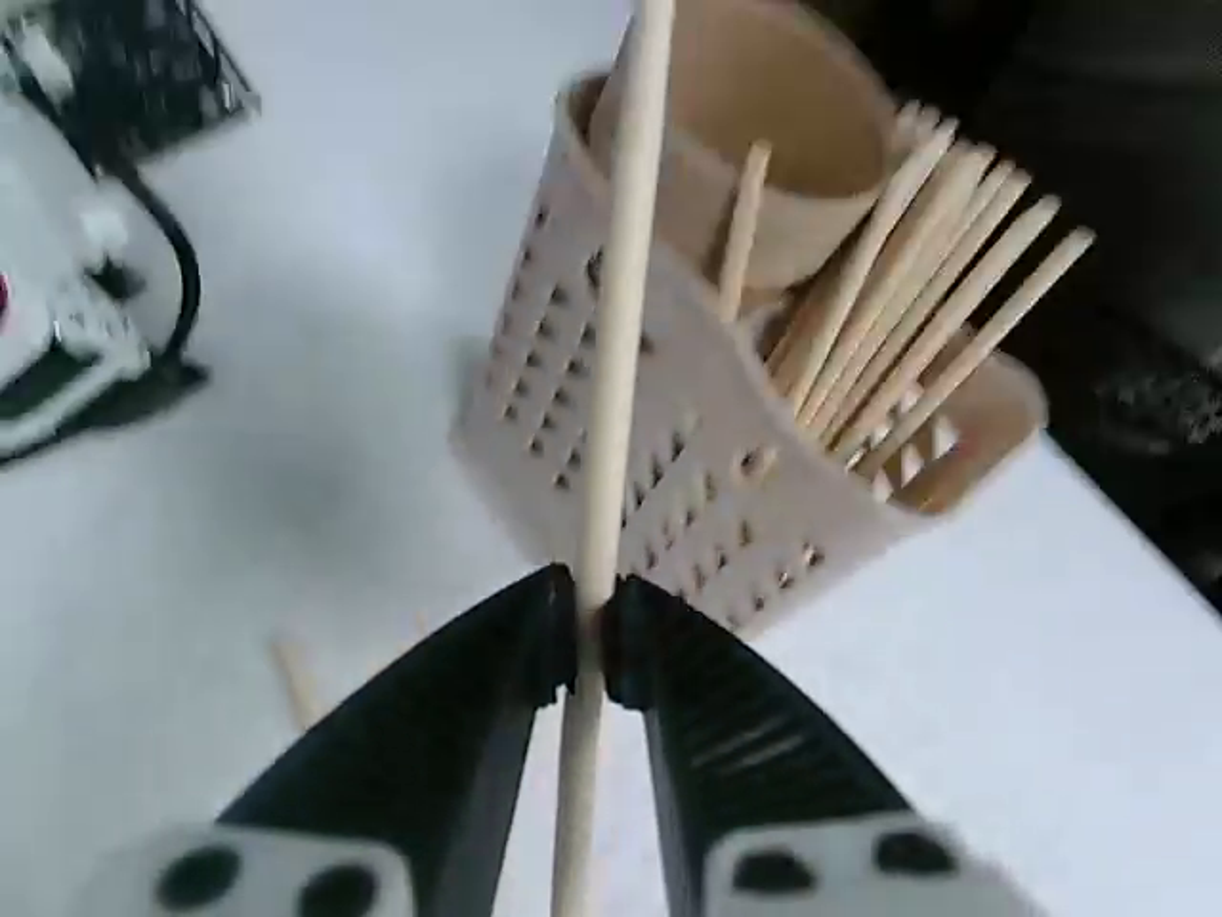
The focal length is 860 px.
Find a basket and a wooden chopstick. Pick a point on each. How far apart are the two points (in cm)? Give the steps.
Basket: at (745, 520), depth ≈ 24.5 cm
Wooden chopstick: at (745, 218), depth ≈ 20.6 cm
Difference in the image plane ≈ 7.5 cm
Depth difference = 24.5 - 20.6 = 3.9 cm
Straight-line distance = √(difference in the image plane² + depth difference²) = √(7.5² + 3.9²) = 8.5 cm
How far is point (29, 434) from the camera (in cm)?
28.7
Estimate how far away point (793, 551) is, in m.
0.237
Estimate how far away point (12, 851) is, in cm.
24.2
